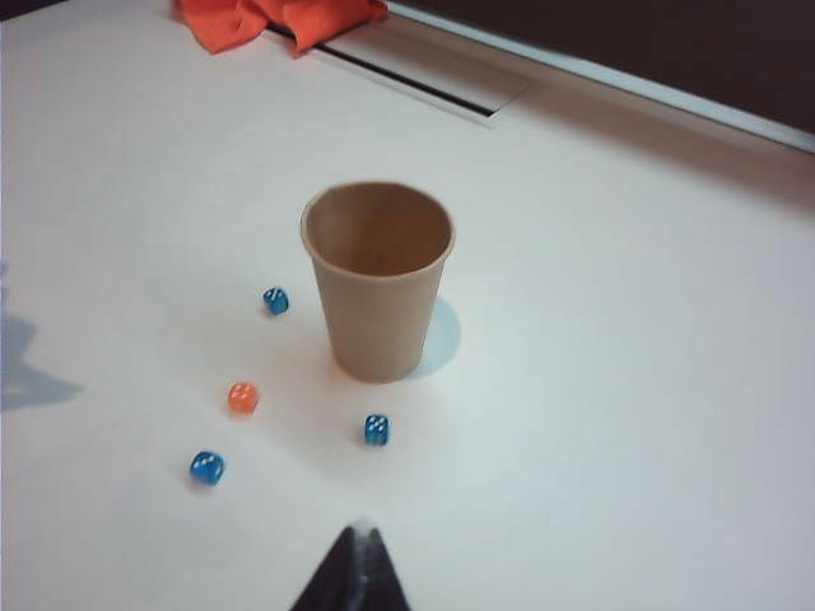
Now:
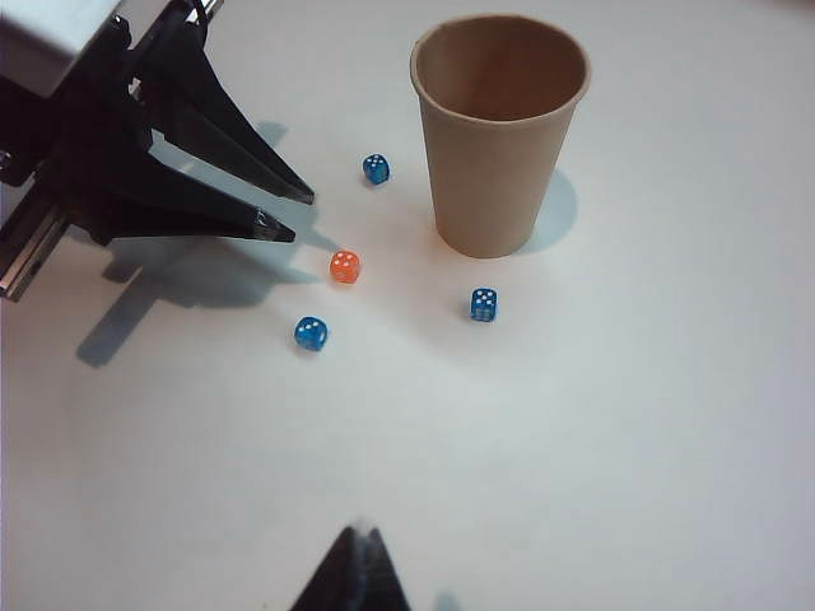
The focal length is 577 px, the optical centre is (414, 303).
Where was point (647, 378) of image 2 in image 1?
[522, 493]
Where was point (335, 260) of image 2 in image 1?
[233, 392]
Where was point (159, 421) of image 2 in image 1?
[47, 571]
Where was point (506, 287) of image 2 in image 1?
[397, 411]
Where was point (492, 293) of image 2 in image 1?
[383, 419]
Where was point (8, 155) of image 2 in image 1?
out of view
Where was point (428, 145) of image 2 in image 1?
[320, 290]
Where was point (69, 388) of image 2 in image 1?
out of view
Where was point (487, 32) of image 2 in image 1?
[370, 194]
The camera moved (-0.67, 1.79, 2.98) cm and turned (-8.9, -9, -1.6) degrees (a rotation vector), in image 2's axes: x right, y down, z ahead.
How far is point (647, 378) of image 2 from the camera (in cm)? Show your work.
Match in image 1: (522, 493)
Lens distortion: small
With the camera's turn undone = (522, 493) rotated by (8.9, 9, 1.6) degrees = (609, 407)
Parallax in x = 609 - 647 = -38 px
Pixels from centre = 609 - 414 = 195 px
Depth = (focal length · move right - pixels from centre · move ahead) / parallax = (577 · (-0.67) - 195 · 2.98) / (-38) = (-386.59 - 581.1) / (-38) = -967.69 / (-38) = 25.5 cm
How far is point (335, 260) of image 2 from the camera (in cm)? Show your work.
Match in image 1: (233, 392)
Lens distortion: small
With the camera's turn undone = (233, 392) rotated by (8.9, 9, 1.6) degrees = (329, 296)
Parallax in y = 296 - 260 = 36 px
Pixels from centre = 296 - 303 = -7 px
Depth = (focal length · move down - pixels from centre · move ahead) / parallax = (577 · 1.79 - (-7) · 2.98) / 36 = (1032.83 - (-20.86)) / 36 = 1053.69 / 36 = 29.3 cm
